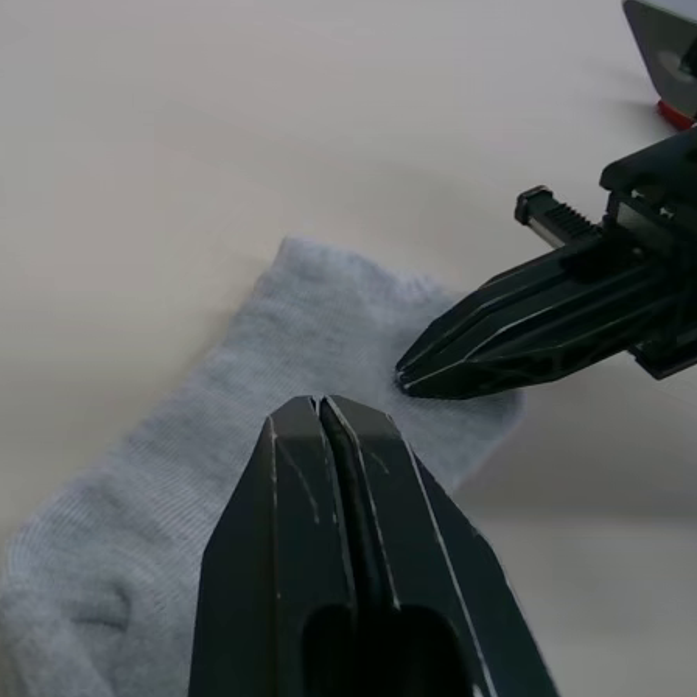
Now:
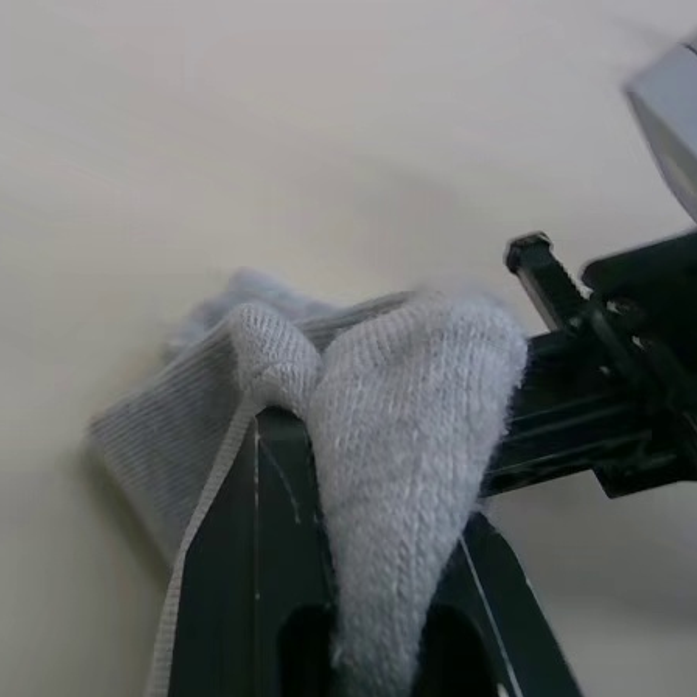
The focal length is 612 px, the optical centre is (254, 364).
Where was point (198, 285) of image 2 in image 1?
[275, 252]
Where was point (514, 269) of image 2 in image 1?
[524, 221]
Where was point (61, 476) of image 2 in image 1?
[187, 374]
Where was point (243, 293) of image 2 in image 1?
[311, 256]
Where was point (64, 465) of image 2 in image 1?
[189, 367]
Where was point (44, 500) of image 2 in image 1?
[177, 389]
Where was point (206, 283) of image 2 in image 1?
[281, 251]
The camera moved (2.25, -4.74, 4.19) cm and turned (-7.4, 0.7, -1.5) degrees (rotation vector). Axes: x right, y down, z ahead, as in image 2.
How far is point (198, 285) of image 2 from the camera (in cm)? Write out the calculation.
In image 1: (275, 252)
Lens distortion: small
Corrected for the turn = (275, 252) rotated by (7.4, -0.7, 1.5) degrees = (272, 168)
Parallax in y = 168 − 285 = -117 px
Pixels from centre = 168 − 364 = -196 px
Depth = (focal length × move down − pixels from centre × move ahead) ÷ parallax = (612 × (-4.74) − (-196) × 4.19) ÷ (-117) = (-2900.88 − (-821.24)) ÷ (-117) = -2079.64 ÷ (-117) = 17.8 cm
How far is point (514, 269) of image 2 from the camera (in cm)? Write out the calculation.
In image 1: (524, 221)
Lens distortion: small
Corrected for the turn = (524, 221) rotated by (7.4, -0.7, 1.5) degrees = (530, 143)
Parallax in y = 143 − 269 = -126 px
Pixels from centre = 143 − 364 = -221 px
Depth = (focal length × move down − pixels from centre × move ahead) ÷ parallax = (612 × (-4.74) − (-221) × 4.19) ÷ (-126) = (-2900.88 − (-925.99)) ÷ (-126) = -1974.89 ÷ (-126) = 15.7 cm
